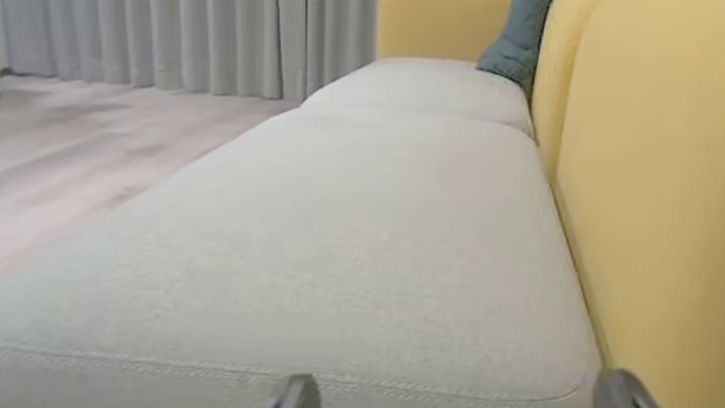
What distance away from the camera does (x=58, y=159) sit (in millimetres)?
2397

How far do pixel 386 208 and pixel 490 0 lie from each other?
1.905m

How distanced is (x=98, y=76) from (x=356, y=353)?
3.731 metres

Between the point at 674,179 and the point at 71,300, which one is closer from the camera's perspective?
the point at 674,179

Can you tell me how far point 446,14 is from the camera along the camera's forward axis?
2.614m

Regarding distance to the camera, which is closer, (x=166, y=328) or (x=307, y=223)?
(x=166, y=328)

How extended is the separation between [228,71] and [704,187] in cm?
351.4

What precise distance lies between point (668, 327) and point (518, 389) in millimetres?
119

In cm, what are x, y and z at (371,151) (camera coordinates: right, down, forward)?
(1.5, -7.4, 104.1)

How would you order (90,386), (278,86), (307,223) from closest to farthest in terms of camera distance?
(90,386) < (307,223) < (278,86)

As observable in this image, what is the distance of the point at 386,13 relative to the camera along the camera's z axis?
9.032ft

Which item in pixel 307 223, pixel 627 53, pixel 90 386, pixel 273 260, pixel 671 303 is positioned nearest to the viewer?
pixel 671 303

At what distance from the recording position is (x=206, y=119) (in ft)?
10.516

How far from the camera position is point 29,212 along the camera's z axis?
1.881 metres

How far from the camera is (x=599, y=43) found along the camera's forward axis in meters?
1.115

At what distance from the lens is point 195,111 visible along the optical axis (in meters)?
3.316

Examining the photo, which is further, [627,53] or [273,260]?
[627,53]

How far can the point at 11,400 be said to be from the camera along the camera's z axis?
0.525 meters

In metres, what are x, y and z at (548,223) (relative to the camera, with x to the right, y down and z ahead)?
(0.241, 0.024, 0.879)

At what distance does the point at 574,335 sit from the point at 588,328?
46 millimetres

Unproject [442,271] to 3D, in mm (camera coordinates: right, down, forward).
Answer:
(75, 63, 641)

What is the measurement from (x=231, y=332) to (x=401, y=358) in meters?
0.134

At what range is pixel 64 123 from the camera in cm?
295.9
